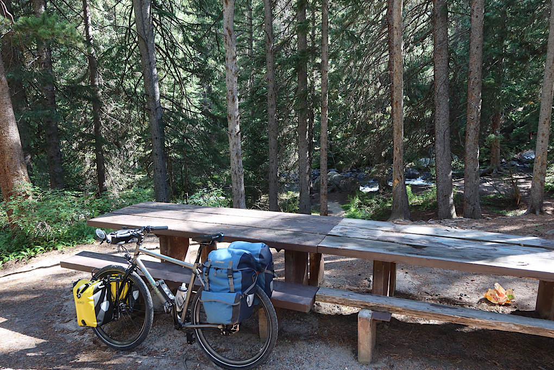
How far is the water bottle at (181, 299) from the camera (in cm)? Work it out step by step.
Opposite edges: (185, 283), (177, 311)
Real size ≈ 25.9 cm
Size in the image = √((185 - 177)² + (311 - 283)²) = 29 px
Focal length ≈ 340 px
Distance from the camera = focal length · real size / size in the image = 340 · 25.9 / 29 = 303.7 cm
